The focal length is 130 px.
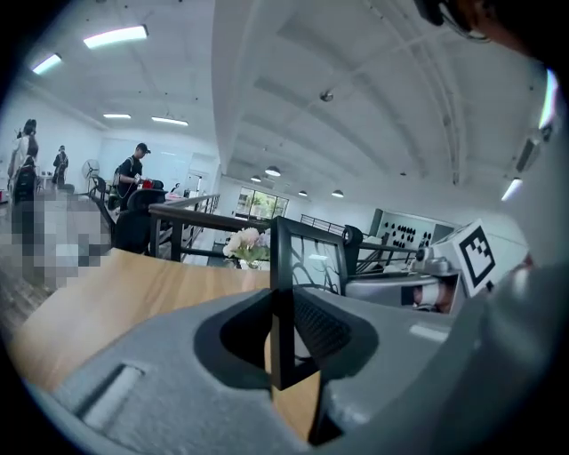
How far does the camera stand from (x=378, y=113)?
80.67 inches

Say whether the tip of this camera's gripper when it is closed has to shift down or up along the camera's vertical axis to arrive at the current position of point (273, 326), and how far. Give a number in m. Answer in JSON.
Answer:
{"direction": "down", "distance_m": 0.038}

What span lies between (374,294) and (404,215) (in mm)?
7904

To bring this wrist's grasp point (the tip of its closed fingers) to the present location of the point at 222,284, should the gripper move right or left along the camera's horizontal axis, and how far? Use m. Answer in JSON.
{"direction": "left", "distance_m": 0.293}

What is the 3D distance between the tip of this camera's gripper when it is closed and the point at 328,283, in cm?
5.0

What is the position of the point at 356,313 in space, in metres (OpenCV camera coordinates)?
(0.041, 0.050, 0.062)

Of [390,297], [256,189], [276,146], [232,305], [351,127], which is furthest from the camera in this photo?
[256,189]

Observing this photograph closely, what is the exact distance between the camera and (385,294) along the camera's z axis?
107 millimetres

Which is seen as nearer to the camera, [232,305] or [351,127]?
[232,305]

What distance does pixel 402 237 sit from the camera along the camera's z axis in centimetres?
530.1

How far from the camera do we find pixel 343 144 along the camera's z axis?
375.0 cm

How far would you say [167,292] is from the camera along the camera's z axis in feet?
1.25

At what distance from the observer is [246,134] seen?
4.24m

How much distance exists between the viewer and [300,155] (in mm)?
5109

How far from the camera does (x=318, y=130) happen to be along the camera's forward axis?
11.129ft

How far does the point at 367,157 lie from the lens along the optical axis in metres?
4.01

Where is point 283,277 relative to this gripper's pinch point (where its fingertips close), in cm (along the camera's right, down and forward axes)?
(-0.9, -0.6, 0.4)

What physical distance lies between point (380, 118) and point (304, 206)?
5701mm

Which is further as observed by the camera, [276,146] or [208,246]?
[276,146]

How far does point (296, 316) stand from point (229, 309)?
0.06m

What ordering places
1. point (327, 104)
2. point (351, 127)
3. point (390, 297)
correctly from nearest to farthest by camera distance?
point (390, 297) → point (327, 104) → point (351, 127)

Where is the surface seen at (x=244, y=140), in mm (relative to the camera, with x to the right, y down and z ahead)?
(-1585, -3327, 4700)

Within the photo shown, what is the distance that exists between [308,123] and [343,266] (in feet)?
14.03

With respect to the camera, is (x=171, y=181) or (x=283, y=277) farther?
(x=171, y=181)

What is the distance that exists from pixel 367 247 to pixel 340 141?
372.2 cm

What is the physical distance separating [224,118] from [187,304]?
221.6 cm

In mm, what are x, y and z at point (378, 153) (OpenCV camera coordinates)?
(3066, -2325, 3535)
